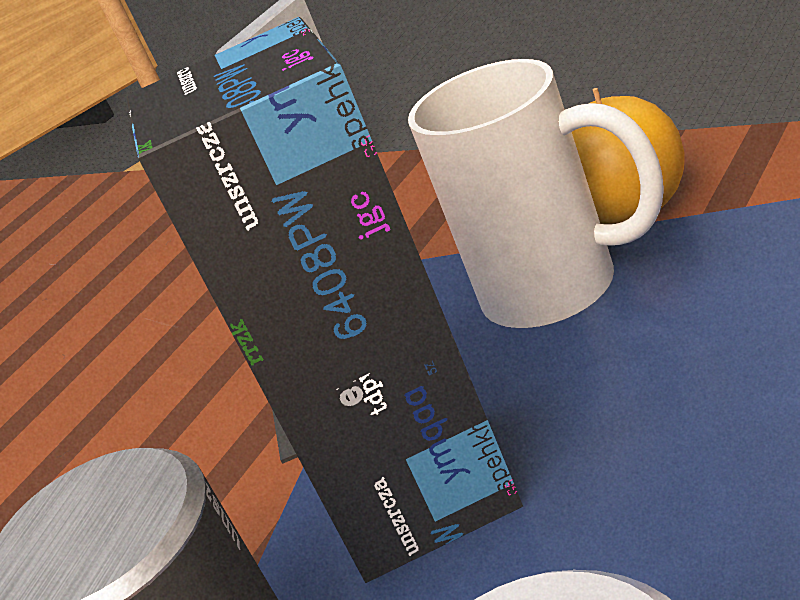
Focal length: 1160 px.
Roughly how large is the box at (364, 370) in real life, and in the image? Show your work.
Physical size ≈ 20.0 cm
Opposite edges: (212, 56), (448, 542)
Apparent size = √((448 − 212)² + (542 − 56)²) = 540 px
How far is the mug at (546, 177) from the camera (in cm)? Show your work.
Physical size ≈ 12.0 cm
Opposite edges: (501, 61), (595, 300)
Apparent size = √((595 − 501)² + (300 − 61)²) = 257 px
Distance = focal length × physical size / apparent size = 1160 × 12.0 / 257 = 54.2 cm
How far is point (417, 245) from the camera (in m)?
0.65
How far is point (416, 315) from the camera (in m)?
0.40
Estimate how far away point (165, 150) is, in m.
0.35
